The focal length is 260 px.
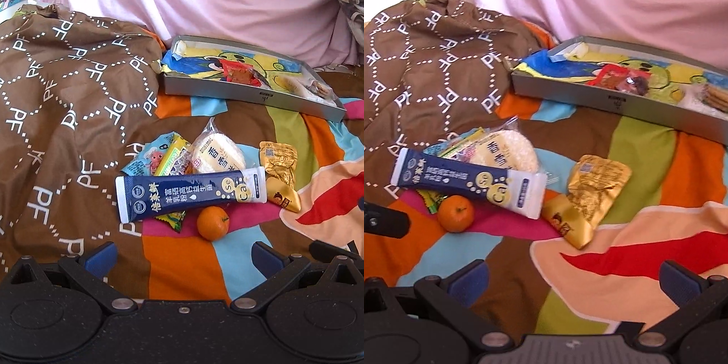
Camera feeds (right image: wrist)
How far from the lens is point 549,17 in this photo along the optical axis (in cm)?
49.4

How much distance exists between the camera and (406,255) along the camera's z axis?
0.210 metres

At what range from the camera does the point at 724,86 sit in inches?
15.55

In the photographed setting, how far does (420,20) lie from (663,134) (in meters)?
0.433

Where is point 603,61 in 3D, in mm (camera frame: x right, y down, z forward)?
(107, -239, 482)

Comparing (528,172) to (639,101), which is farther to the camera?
(639,101)

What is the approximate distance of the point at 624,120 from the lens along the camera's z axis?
1.060 ft

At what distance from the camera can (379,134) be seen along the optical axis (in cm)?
30.2

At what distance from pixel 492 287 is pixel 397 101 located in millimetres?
281

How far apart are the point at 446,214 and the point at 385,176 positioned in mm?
103

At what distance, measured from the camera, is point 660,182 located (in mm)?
268

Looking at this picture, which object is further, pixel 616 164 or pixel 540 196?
pixel 616 164

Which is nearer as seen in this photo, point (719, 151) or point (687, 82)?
point (719, 151)

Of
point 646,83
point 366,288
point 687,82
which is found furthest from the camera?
point 687,82

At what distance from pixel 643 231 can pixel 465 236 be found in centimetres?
17.0

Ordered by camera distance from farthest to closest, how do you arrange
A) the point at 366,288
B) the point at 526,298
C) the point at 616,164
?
the point at 616,164
the point at 526,298
the point at 366,288

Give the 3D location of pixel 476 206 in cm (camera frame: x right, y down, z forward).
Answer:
(-7.3, 2.5, 27.2)

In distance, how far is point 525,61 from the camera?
40.1 centimetres

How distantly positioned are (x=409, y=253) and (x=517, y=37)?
361mm

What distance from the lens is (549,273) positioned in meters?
0.193

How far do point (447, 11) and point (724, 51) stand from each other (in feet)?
1.828

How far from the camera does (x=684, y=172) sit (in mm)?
264

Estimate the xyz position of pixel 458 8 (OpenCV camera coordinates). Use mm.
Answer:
(-184, -347, 428)
